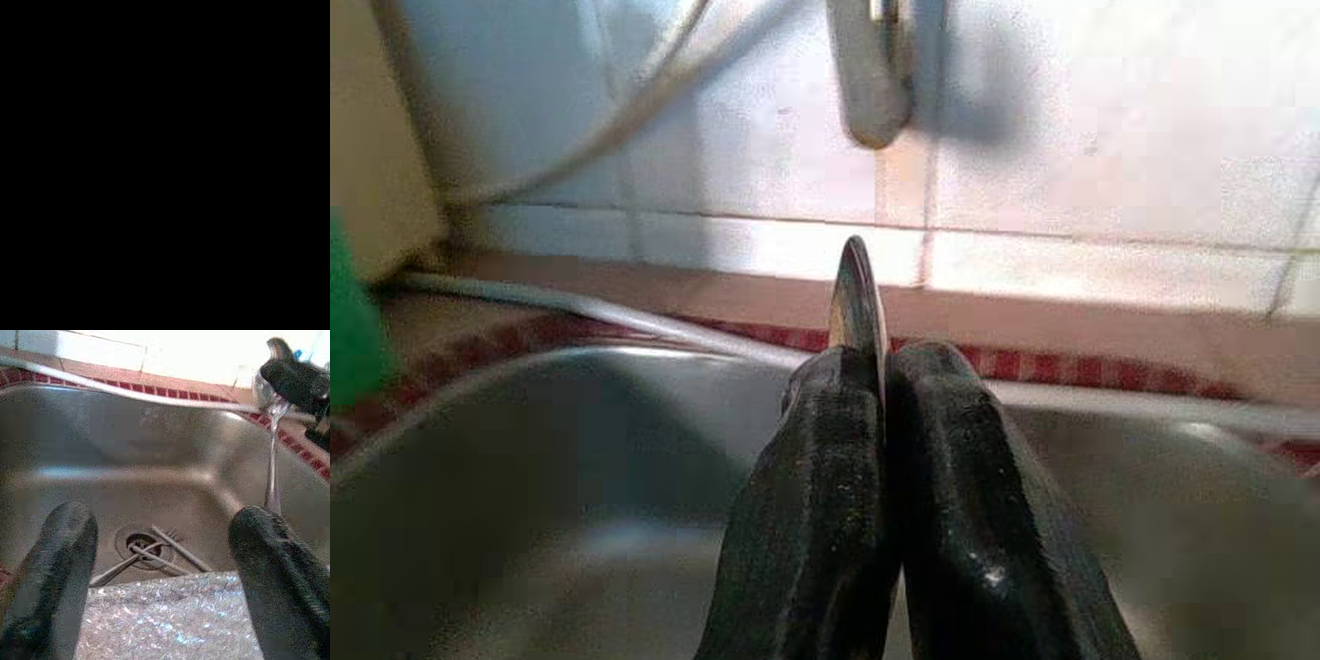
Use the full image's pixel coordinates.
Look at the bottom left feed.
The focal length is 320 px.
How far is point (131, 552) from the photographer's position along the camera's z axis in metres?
0.425

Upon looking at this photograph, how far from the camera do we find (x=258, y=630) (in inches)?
3.30

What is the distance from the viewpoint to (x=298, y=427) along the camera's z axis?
1.747 feet

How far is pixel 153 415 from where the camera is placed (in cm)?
48.0

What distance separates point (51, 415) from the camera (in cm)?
41.3

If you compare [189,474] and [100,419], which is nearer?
[100,419]

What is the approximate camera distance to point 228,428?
1.748ft

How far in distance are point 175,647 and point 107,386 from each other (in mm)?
368

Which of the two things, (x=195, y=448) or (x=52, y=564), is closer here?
(x=52, y=564)

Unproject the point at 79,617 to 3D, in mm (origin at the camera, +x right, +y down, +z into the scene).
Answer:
(-21, 30, 75)

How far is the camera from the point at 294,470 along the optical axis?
46.3 cm

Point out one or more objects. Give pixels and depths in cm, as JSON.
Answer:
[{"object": "metal spoon", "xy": [271, 462], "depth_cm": 48.8}]

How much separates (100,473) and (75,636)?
1.462 feet

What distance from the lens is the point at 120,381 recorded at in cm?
45.9

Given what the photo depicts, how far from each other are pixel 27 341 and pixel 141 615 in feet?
1.418

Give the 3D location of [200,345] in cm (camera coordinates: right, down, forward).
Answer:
(5.9, -25.2, 54.1)

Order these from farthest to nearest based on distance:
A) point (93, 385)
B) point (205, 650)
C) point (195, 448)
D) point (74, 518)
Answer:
point (195, 448) → point (93, 385) → point (205, 650) → point (74, 518)

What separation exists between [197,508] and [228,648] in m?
0.394
